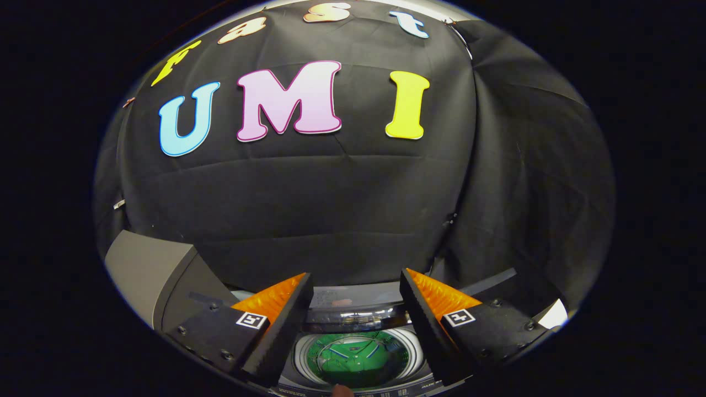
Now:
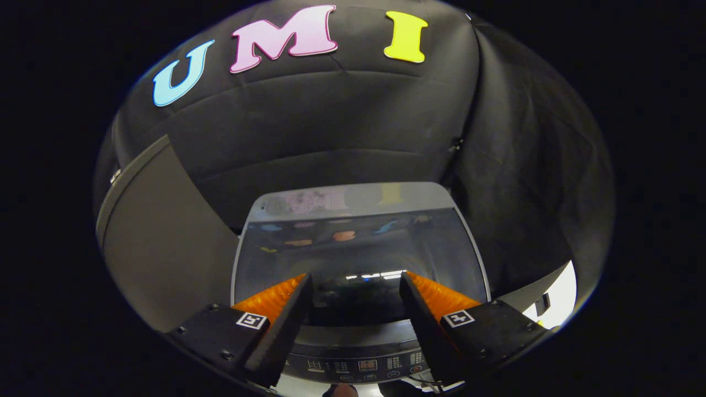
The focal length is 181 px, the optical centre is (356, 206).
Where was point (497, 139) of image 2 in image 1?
[489, 210]
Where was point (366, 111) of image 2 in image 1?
[366, 197]
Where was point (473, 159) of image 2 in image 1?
[466, 231]
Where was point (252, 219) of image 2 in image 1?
hidden
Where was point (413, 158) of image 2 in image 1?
[409, 236]
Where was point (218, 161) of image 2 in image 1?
[224, 229]
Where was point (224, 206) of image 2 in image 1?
[227, 269]
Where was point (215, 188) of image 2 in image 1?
[219, 252]
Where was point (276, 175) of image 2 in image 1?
[280, 251]
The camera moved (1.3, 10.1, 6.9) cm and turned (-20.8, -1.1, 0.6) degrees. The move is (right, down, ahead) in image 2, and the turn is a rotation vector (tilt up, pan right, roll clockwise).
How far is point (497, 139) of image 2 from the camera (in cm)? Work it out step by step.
Match in image 1: (489, 210)
Lens distortion: too large to triangulate
Estimated depth ≈ 49.9 cm
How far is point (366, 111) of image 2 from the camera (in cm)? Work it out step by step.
Match in image 1: (366, 197)
Lens distortion: too large to triangulate
Estimated depth ≈ 54.1 cm
